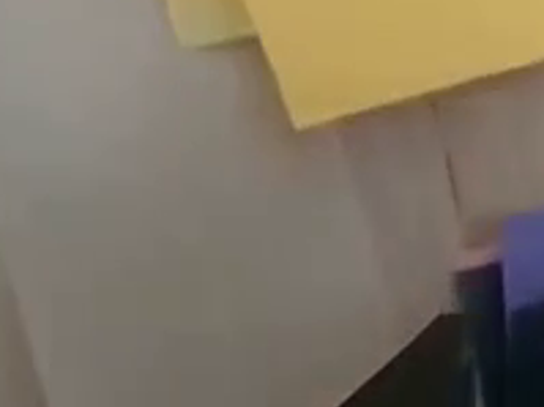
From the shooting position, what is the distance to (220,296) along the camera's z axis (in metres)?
0.12

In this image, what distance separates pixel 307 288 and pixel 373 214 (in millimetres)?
13

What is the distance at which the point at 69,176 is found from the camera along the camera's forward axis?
118mm

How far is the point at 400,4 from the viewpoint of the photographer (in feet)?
0.40

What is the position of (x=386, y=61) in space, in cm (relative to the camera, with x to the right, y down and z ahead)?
(1.6, -1.9, 12.2)

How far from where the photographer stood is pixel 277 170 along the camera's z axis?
12.2 centimetres

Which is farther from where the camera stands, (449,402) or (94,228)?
(94,228)

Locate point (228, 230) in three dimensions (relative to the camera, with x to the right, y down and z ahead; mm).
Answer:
(-5, 4, 120)

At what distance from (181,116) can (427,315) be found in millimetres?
43

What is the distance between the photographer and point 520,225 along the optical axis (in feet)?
0.40

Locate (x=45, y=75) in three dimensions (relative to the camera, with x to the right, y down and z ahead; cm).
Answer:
(-2.7, -1.6, 11.8)

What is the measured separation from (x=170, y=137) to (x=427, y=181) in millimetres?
35

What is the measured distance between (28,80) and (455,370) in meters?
0.06

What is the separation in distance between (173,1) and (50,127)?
22mm

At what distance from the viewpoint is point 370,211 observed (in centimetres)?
12.3

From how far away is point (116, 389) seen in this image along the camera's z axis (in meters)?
0.12

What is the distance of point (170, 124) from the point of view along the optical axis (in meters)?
0.12

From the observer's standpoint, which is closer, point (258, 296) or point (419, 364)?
point (419, 364)

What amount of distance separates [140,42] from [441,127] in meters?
0.04

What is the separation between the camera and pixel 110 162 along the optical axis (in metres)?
0.12
